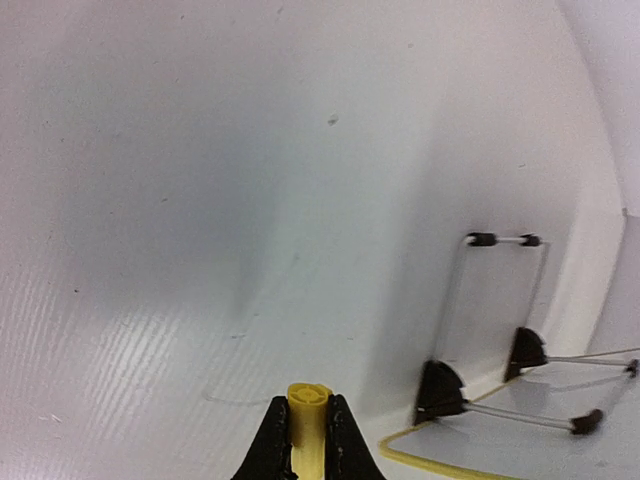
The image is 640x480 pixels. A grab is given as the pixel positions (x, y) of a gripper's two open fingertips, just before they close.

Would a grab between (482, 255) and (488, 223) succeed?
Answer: Yes

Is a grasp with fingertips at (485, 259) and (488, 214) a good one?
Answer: Yes

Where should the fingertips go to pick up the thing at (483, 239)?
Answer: [[481, 266], [489, 209]]

